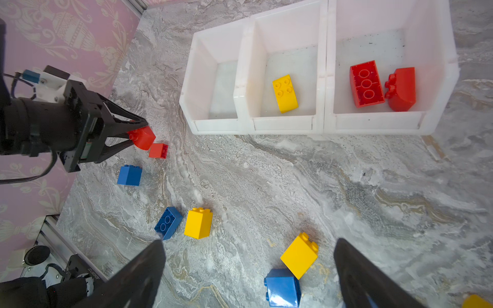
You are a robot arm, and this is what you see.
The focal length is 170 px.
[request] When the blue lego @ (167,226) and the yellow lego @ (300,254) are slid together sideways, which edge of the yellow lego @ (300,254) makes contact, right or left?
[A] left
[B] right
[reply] [A]
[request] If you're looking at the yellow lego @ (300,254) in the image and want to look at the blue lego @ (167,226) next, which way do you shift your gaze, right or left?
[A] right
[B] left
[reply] [B]
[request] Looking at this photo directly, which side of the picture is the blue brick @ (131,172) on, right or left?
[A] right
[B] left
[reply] [B]
